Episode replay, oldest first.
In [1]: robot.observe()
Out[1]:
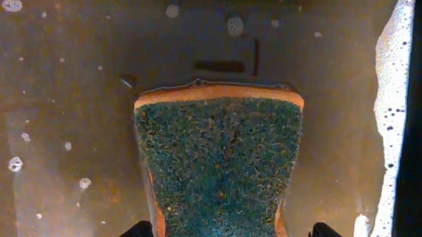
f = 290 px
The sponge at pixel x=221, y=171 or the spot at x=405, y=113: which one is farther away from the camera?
The spot at x=405, y=113
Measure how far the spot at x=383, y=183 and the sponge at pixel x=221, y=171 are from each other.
7.6 cm
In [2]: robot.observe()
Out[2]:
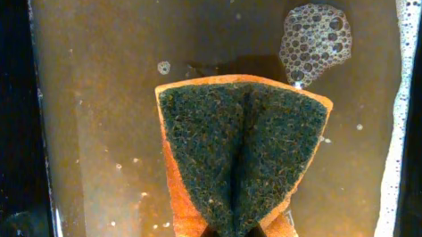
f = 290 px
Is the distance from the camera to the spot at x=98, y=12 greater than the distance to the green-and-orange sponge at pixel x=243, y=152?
Yes
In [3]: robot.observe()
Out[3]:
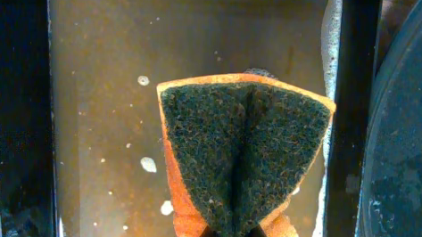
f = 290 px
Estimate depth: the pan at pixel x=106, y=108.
18.4 cm
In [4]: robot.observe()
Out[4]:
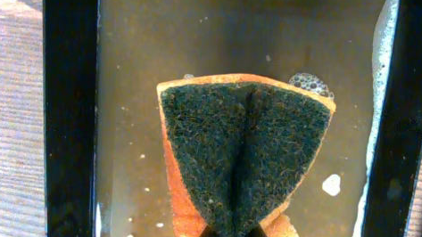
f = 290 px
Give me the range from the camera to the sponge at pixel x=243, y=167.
8.8 cm
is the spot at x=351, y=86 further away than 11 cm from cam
Yes
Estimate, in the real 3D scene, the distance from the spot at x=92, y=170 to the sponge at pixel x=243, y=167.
13.3 cm
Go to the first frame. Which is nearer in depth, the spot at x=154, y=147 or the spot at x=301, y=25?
The spot at x=154, y=147
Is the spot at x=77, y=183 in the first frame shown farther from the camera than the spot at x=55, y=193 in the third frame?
No
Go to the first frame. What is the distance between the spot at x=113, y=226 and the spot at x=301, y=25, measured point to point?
10.7 cm
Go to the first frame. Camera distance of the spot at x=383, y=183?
11.5 cm
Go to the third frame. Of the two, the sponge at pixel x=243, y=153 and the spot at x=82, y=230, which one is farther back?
The spot at x=82, y=230
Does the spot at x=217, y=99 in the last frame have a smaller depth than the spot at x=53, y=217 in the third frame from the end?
Yes
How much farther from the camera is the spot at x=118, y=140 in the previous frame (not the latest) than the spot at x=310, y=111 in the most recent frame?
9.5 cm
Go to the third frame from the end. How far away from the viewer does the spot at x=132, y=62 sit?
13.7 cm
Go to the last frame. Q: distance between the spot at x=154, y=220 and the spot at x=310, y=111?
13.9 cm
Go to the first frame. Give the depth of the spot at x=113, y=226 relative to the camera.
11.6 cm
